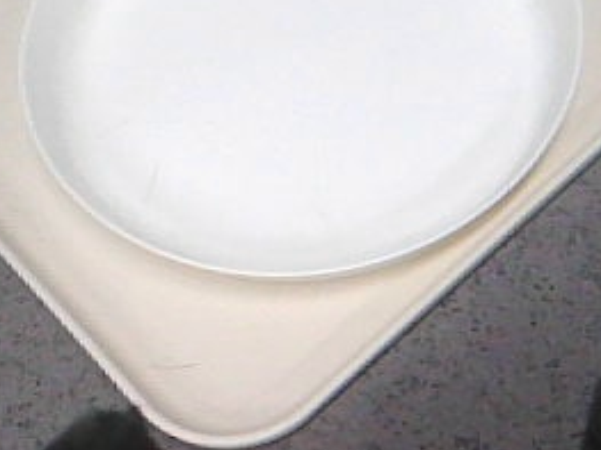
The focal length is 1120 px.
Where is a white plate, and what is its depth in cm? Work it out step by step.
Position in the image: (302, 46)
Edges: (21, 51), (579, 51)
Apparent span = 579 − 21 = 558 px
Real span ≈ 18.3 cm
Depth = focal length × real span ÷ apparent span = 1120 × 18.3 ÷ 558 = 36.7 cm
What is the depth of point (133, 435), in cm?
11.1
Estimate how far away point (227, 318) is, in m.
0.340
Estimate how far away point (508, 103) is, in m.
0.366
